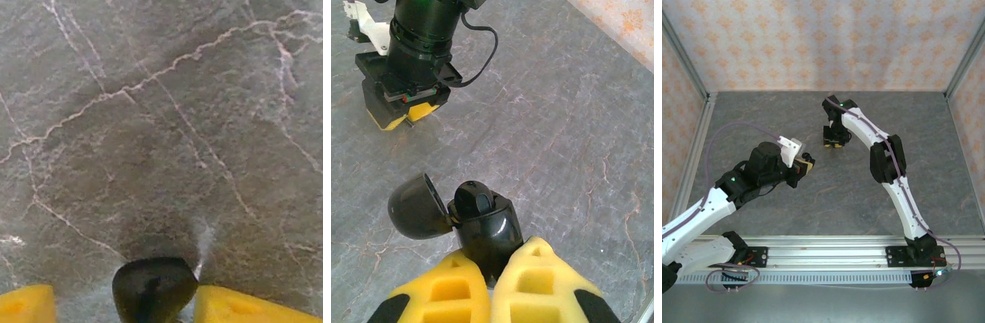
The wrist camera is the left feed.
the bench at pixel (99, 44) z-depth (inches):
3.0
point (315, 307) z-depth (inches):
3.6
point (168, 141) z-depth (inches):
3.2
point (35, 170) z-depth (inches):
3.4
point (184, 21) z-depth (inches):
2.8
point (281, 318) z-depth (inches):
3.0
